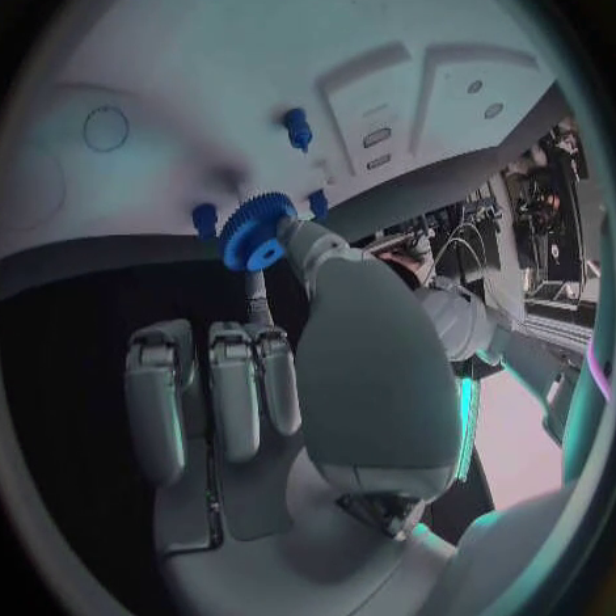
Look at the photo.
1. Estimate how far from the lens the surface at x=277, y=180 is.
13.9 centimetres or so.
2. Estimate how far from the lens the surface at x=323, y=164 is.
13.9 centimetres or so.
3. Estimate how far from the lens the surface at x=278, y=110 is.
7.4 centimetres or so.
4. Estimate how far from the lens the surface at x=400, y=144 is.
12.1 centimetres or so.
